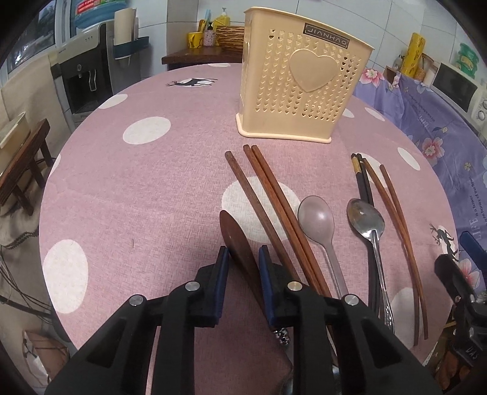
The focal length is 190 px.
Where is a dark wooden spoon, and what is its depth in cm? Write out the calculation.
Pixel: (236, 240)
Edge pixels: (236, 265), (254, 257)
Size in the image = √((254 - 236)² + (265 - 257)²) = 20 px
Physical size ≈ 1.3 cm
Depth = focal length × physical size / size in the image = 190 × 1.3 / 20 = 12.3 cm
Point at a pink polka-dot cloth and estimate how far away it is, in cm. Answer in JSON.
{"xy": [141, 183], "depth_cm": 15.9}
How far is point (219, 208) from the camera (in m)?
0.15
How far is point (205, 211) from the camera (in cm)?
14.9
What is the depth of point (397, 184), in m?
0.21
